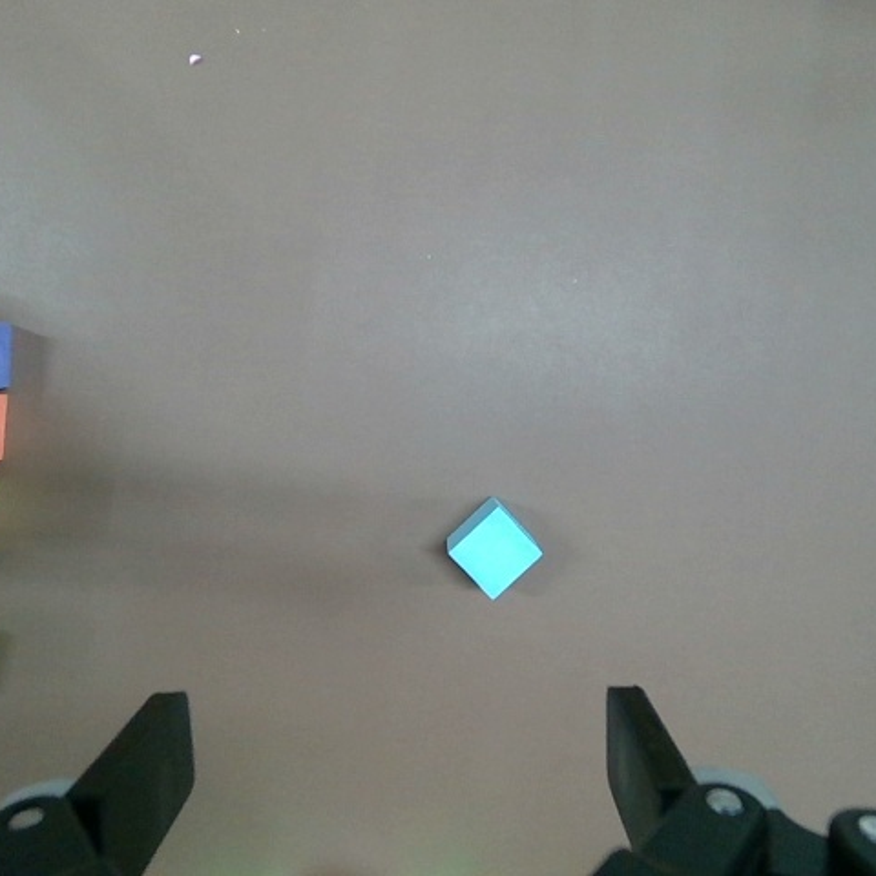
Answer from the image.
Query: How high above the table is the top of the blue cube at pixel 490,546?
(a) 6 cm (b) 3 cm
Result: a
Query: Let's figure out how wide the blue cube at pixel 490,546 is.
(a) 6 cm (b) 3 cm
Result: a
